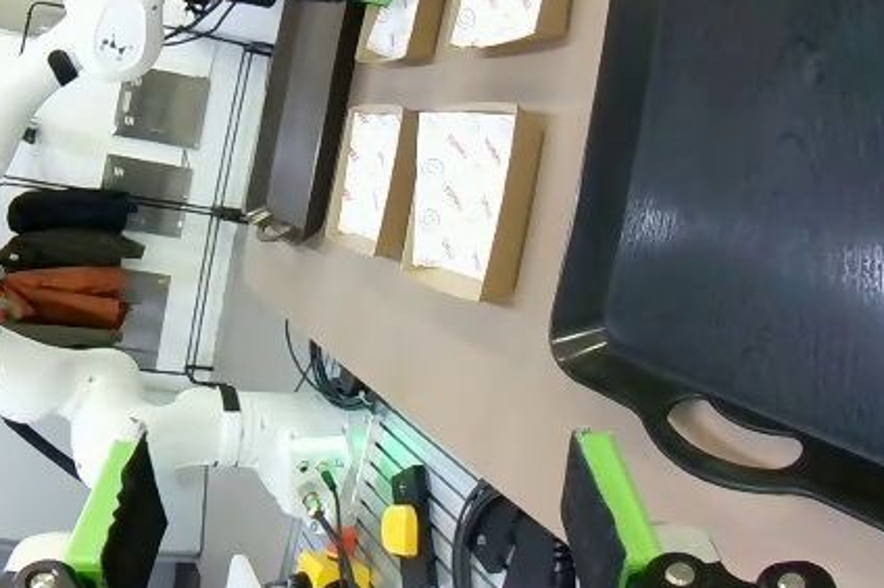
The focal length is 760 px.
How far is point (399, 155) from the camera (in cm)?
70.5
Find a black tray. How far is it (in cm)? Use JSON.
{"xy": [789, 255], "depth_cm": 32.6}
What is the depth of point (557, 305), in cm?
44.9
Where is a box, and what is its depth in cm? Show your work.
Position in the image: (463, 174)
Edges: (459, 296), (483, 104)
Size in the image = √((483 − 459)² + (296 − 104)²) = 193 px
Physical size ≈ 15.0 cm
Depth = focal length × physical size / size in the image = 760 × 15.0 / 193 = 59.1 cm
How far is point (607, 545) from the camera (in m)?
0.10
